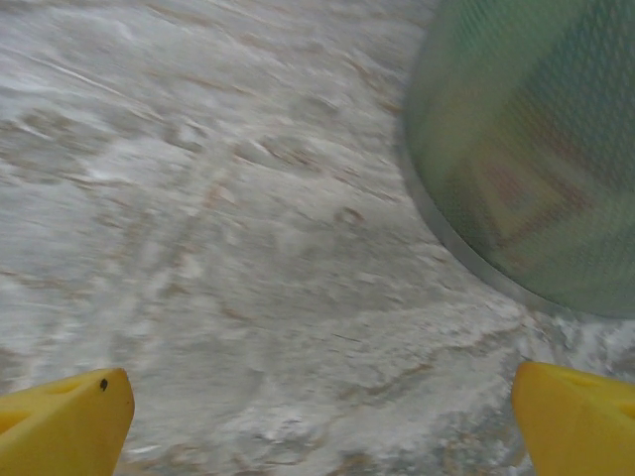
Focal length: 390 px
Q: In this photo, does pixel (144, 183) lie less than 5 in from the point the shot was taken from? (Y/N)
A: N.
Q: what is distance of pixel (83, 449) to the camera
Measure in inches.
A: 3.0
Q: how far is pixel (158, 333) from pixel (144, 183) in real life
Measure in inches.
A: 3.2
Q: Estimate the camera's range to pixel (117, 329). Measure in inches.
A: 6.8
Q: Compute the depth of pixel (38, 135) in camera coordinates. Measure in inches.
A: 8.2
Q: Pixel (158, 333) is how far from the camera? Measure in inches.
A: 6.9
